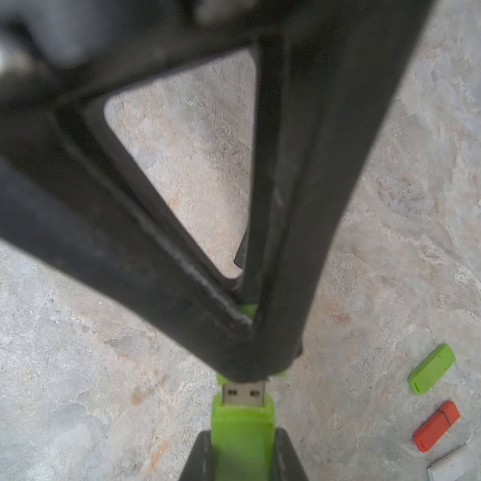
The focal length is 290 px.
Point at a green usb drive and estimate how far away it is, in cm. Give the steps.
Pixel: (424, 376)
Endpoints: (411, 389), (451, 349)
Span in the image = sqrt((451 - 411)**2 + (389 - 349)**2) = 57 px
Real span ~ 5.8 cm
Distance from the camera = focal length * real span / span in the image = 290 * 5.8 / 57 = 29.5 cm
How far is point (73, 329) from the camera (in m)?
0.20
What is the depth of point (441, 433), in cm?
28.4
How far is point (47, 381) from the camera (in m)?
0.20
